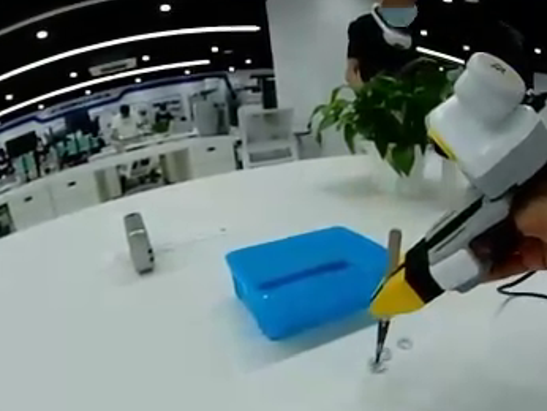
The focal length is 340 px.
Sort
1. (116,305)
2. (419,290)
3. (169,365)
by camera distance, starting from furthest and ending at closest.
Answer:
(116,305) > (169,365) > (419,290)

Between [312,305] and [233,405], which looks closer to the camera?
[233,405]

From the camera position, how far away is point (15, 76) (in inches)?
153.67

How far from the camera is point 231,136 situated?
2877 millimetres

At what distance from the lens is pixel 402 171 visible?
2.364ft

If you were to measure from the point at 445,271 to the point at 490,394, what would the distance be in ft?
0.45

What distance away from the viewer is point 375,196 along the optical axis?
76.3cm

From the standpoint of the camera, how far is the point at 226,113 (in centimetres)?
355.3

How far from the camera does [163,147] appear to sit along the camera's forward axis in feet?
9.35

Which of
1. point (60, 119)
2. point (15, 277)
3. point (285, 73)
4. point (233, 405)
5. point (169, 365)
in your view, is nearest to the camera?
point (233, 405)

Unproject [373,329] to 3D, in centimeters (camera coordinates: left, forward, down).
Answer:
(-10.4, 30.9, 12.1)

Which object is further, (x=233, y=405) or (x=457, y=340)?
(x=457, y=340)

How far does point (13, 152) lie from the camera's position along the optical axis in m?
4.08

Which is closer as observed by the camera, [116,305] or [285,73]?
[116,305]

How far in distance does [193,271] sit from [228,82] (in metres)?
5.22

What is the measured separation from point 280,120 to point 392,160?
2.36 meters

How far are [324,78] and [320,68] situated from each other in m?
0.12

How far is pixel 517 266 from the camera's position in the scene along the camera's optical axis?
0.20m

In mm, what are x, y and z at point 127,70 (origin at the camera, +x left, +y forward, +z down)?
(2305, 4855, -2374)

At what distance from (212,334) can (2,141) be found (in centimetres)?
638.2

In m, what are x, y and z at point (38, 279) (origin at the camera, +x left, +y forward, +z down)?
(0.434, 0.496, 0.112)

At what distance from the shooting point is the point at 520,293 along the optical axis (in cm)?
34.3

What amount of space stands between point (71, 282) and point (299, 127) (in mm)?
3168
